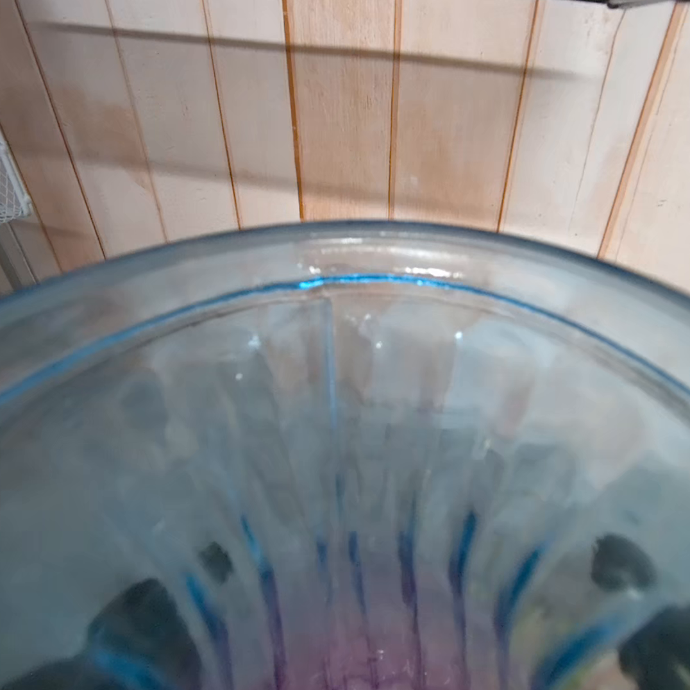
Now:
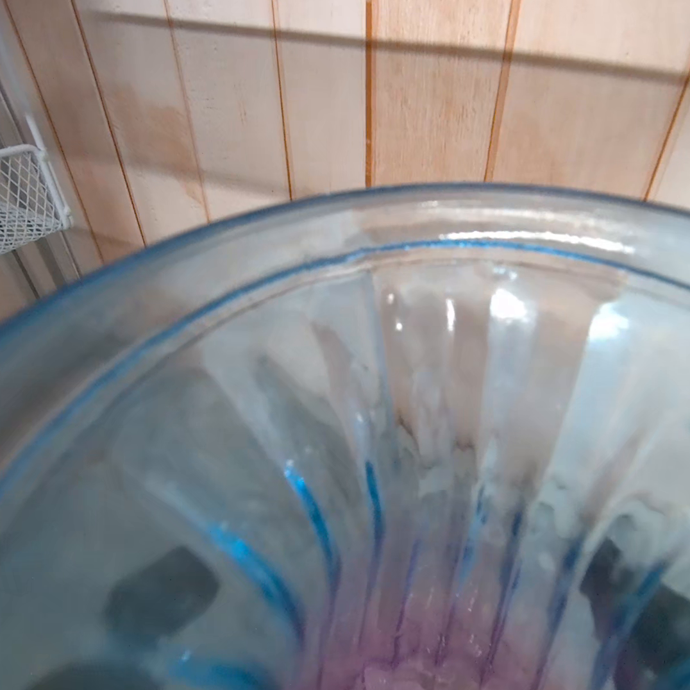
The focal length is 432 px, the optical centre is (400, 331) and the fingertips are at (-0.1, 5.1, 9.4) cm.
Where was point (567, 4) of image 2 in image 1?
[435, 17]
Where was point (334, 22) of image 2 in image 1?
[258, 31]
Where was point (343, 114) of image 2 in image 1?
[272, 106]
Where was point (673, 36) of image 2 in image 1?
[510, 40]
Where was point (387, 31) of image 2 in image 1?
[302, 38]
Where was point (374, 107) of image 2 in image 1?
[297, 100]
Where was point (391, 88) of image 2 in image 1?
[309, 83]
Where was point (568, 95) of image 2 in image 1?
[444, 86]
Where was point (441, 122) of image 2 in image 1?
[352, 110]
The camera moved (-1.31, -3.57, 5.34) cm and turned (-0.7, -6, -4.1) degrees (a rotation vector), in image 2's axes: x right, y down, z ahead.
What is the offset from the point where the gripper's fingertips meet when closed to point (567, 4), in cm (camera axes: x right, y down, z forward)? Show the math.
Same point in image 1: (435, 17)
Lens distortion: small
Corrected for the turn = (435, 17) rotated by (0.7, 6, 4.1) degrees = (505, 8)
Parallax in x = 505 − 567 = -62 px
Pixels from centre = 505 − 400 = 105 px
Depth = (focal length × move right − pixels from centre × move ahead) / parallax = (432 × (-1.31) − 105 × 5.34) / (-62) = (-565.92 − 560.7) / (-62) = -1126.62 / (-62) = 18.2 cm
Right of the camera ≈ 7.1 cm
Down from the camera ≈ -12.9 cm
Offset = (right, down, depth) − fingertips = (7.1, -12.9, 18.2) − (-0.1, 5.1, 9.4) = (7.2, -18.0, 8.8) cm
Between the fingers? no
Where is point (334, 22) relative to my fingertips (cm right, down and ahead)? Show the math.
Same point in image 1: (258, 31)
Lens distortion: small
Corrected for the turn = (258, 31) rotated by (0.7, 6, 4.1) degrees = (327, 23)
Parallax in x = 327 − 334 = -7 px, too small to triangulate
Depth ≈ 20.9 cm
Right of the camera ≈ -3.2 cm
Down from the camera ≈ -14.1 cm
Offset = (right, down, depth) − fingertips = (-3.2, -14.1, 20.9) − (-0.1, 5.1, 9.4) = (-3.1, -19.2, 11.5) cm
Between the fingers? no
